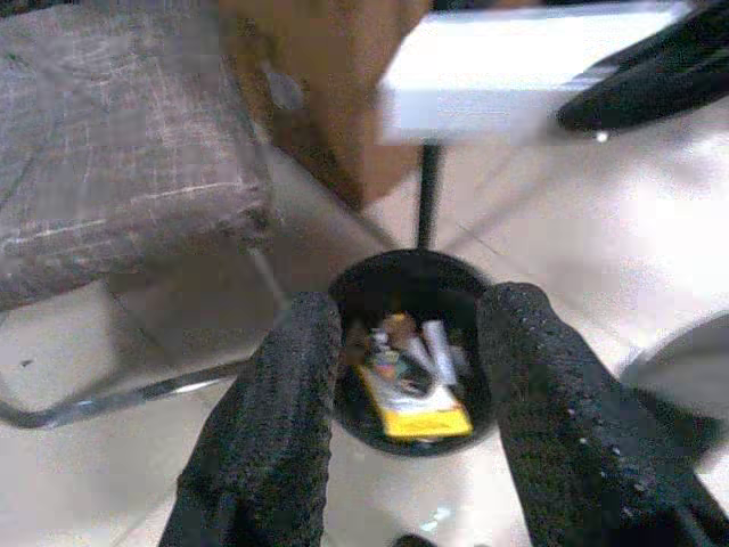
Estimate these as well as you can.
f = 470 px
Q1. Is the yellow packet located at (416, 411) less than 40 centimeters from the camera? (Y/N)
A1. N

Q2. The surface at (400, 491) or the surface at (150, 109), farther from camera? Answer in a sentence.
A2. For the surface at (400, 491) versus the surface at (150, 109), the deeper object is the surface at (400, 491).

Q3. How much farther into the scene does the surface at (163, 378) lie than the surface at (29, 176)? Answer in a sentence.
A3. Measured from the camera, the surface at (163, 378) sits behind the surface at (29, 176) by 33.1 centimeters.

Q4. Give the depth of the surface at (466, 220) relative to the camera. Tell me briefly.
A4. The surface at (466, 220) is at a depth of 88.9 centimeters.

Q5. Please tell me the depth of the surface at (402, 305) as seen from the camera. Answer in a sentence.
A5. From the viewpoint of this photo, the surface at (402, 305) is 67.6 centimeters away.

